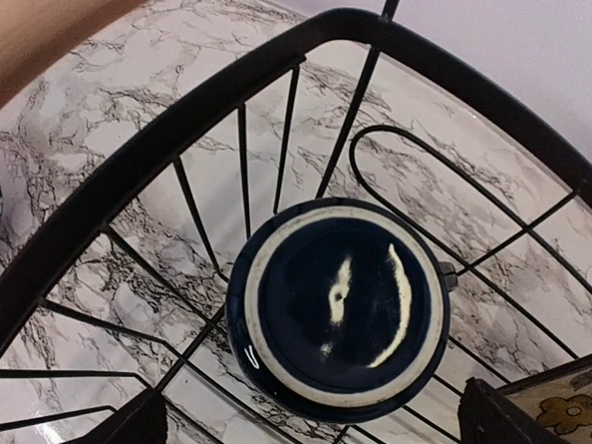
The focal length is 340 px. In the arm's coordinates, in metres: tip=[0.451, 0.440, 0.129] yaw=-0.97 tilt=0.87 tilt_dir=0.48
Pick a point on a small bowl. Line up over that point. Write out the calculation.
Small bowl: at (339, 291)
Spot straight below the gripper: (309, 409)
Offset right in the picture ~ 0.011 m
Offset up in the picture ~ 0.039 m
Picture right, in the arm's axes = (cos(yaw), sin(yaw)) = (cos(-0.97), sin(-0.97)) = (0.565, -0.825)
Picture up, in the arm's axes = (-sin(yaw), cos(yaw)) = (0.825, 0.565)
Move = offset right * picture right + offset up * picture up = 0.011 * (0.565, -0.825) + 0.039 * (0.825, 0.565) = (0.038, 0.013) m
New position = tip + move = (0.451, 0.440) + (0.038, 0.013) = (0.489, 0.453) m
Length of the move = sqrt(0.038**2 + 0.013**2) = 0.040 m
Already lined up (within 0.02 m)? 0.040 >= 0.02, so no
